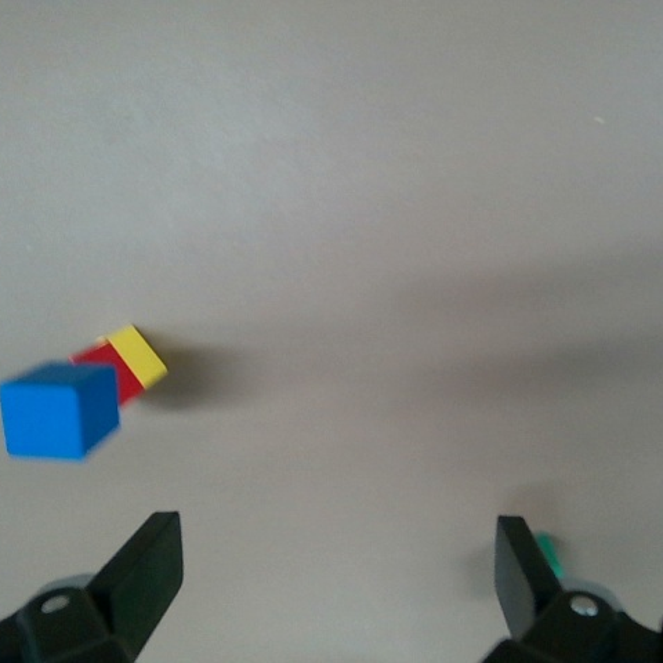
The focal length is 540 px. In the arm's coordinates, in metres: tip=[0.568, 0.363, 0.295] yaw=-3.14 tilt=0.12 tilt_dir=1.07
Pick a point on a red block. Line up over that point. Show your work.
Red block: pixel (102, 352)
Spot straight below the gripper: (384, 326)
Offset right in the image: about -0.214 m
Offset up in the image: about -0.007 m
Image right, in the arm's axes = (cos(yaw), sin(yaw)) = (cos(-3.14), sin(-3.14)) = (-1.000, -0.002)
Image up, in the arm's axes = (-sin(yaw), cos(yaw)) = (0.002, -1.000)
Move = offset right * image right + offset up * image up = -0.214 * (-1.000, -0.002) + (-0.007) * (0.002, -1.000) = (0.214, 0.007) m
New position = tip + move = (0.568, 0.363) + (0.214, 0.007) = (0.782, 0.370) m
Distance to move = sqrt(0.214^2 + 0.007^2) = 0.214 m
Lined up already (within 0.02 m)? 0.214 >= 0.02, so no
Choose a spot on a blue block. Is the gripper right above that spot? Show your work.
Blue block: pixel (60, 406)
Spot straight below the gripper: (384, 326)
Offset right in the image: about -0.201 m
Offset up in the image: about -0.022 m
Image right, in the arm's axes = (cos(yaw), sin(yaw)) = (cos(-3.14), sin(-3.14)) = (-1.000, -0.002)
Image up, in the arm's axes = (-sin(yaw), cos(yaw)) = (0.002, -1.000)
Move = offset right * image right + offset up * image up = -0.201 * (-1.000, -0.002) + (-0.022) * (0.002, -1.000) = (0.201, 0.022) m
New position = tip + move = (0.568, 0.363) + (0.201, 0.022) = (0.769, 0.385) m
Distance to move = sqrt(0.201^2 + 0.022^2) = 0.202 m
Lined up (within 0.02 m)? 0.202 >= 0.02, so no
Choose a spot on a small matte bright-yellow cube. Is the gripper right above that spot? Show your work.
Small matte bright-yellow cube: pixel (126, 339)
Spot straight below the gripper: (384, 326)
Offset right in the image: about -0.214 m
Offset up in the image: about -0.004 m
Image right, in the arm's axes = (cos(yaw), sin(yaw)) = (cos(-3.14), sin(-3.14)) = (-1.000, -0.002)
Image up, in the arm's axes = (-sin(yaw), cos(yaw)) = (0.002, -1.000)
Move = offset right * image right + offset up * image up = -0.214 * (-1.000, -0.002) + (-0.004) * (0.002, -1.000) = (0.214, 0.004) m
New position = tip + move = (0.568, 0.363) + (0.214, 0.004) = (0.782, 0.367) m
Distance to move = sqrt(0.214^2 + 0.004^2) = 0.214 m
Lined up (within 0.02 m)? 0.214 >= 0.02, so no
